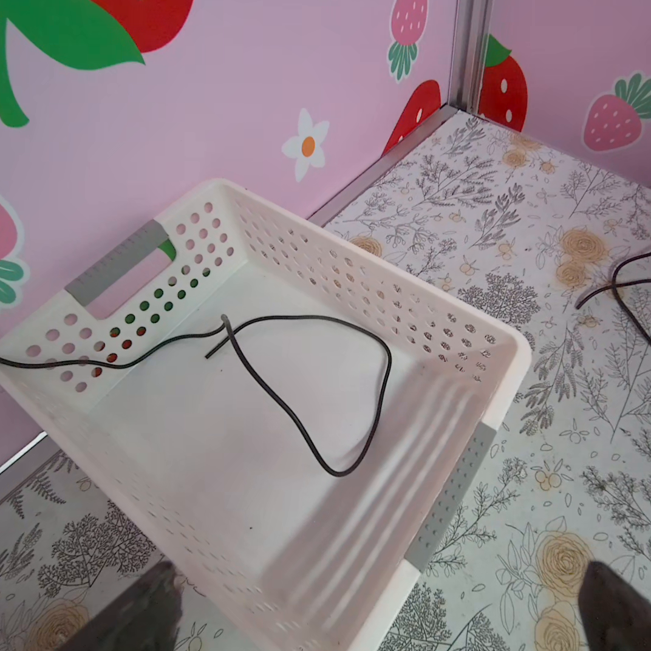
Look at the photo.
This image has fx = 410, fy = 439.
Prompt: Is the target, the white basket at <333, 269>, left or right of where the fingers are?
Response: left

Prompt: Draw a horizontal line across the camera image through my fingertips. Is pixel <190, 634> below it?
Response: yes

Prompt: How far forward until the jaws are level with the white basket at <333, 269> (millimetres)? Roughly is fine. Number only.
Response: 263

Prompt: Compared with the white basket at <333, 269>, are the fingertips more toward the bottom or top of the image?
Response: bottom

